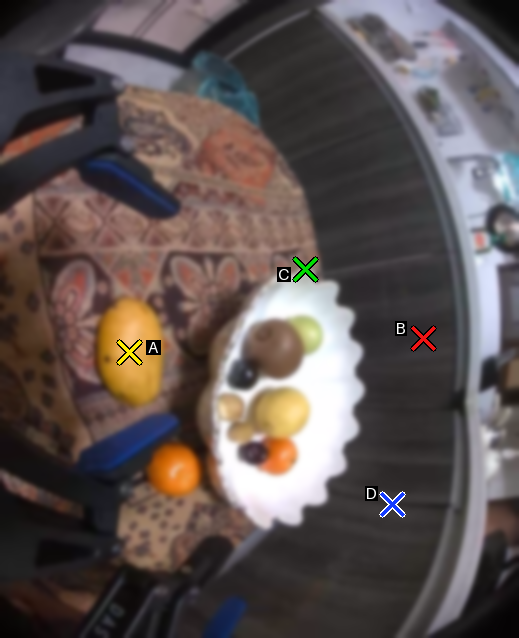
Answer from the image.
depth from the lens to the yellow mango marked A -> 5.4 inches
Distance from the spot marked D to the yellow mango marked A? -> 19.7 inches
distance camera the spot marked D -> 11.7 inches
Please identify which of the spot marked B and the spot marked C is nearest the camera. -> The spot marked C
